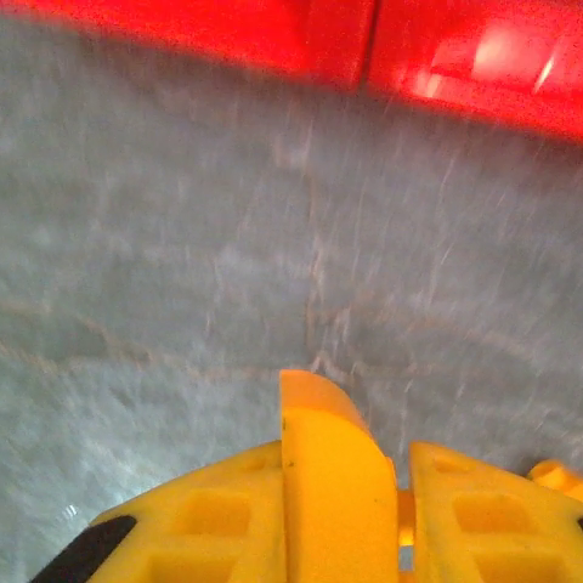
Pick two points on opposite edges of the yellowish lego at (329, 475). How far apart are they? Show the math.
Real size ≈ 1.9 cm
Endpoints: (284, 478), (395, 473)
Size in the image = √((395 - 284)² + (478 - 473)²) = 111 px
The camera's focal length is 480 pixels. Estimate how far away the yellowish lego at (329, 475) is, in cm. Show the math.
Distance = focal length · real size / size in the image = 480 · 1.9 / 111 = 8.2 cm
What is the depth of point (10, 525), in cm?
14.6
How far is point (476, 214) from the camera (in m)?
0.156
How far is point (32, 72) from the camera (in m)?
0.154
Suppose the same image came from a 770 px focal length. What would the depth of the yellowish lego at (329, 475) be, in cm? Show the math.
Distance = focal length · real size / size in the image = 770 · 1.9 / 111 = 13.2 cm
